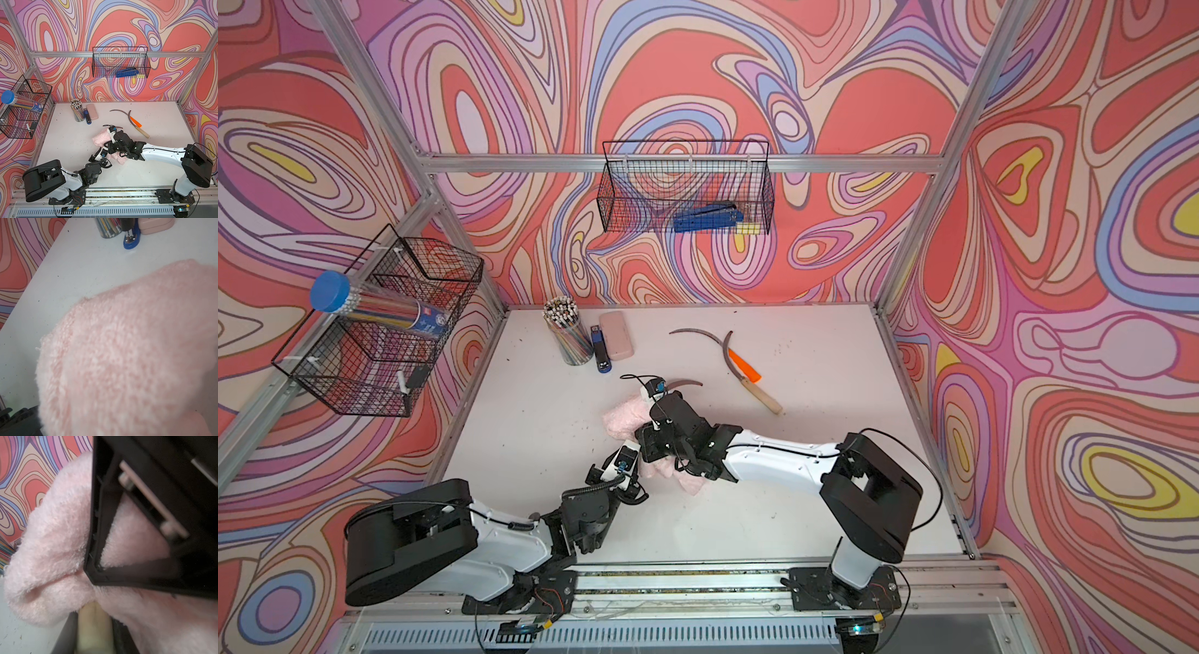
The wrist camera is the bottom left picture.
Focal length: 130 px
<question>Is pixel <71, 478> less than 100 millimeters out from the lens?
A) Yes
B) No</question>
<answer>A</answer>
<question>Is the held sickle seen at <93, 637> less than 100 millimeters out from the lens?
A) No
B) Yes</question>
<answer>B</answer>
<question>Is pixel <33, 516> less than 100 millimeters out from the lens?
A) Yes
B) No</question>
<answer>A</answer>
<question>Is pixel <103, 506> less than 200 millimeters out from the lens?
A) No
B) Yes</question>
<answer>B</answer>
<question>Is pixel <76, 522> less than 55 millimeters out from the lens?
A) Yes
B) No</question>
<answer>B</answer>
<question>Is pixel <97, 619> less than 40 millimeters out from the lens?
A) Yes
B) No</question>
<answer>B</answer>
